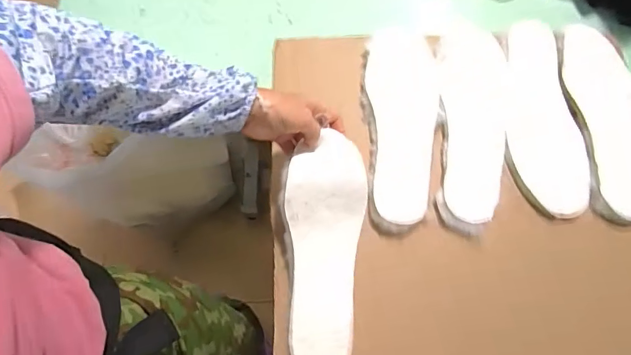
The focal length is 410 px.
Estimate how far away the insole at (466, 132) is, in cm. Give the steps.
Edge pixels: (472, 28), (470, 235)
Real size: about 27.1 cm
Size in pixels = sqrt((472 - 470)^2 + (235 - 28)^2) = 207 px
Depth = focal length * real size / size in pixels = 410 * 27.1 / 207 = 53.7 cm
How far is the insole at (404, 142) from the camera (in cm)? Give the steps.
Edge pixels: (394, 30), (411, 225)
Real size: about 26.0 cm
Size in pixels = sqrt((411 - 394)^2 + (225 - 30)^2) = 196 px
Depth = focal length * real size / size in pixels = 410 * 26.0 / 196 = 54.4 cm
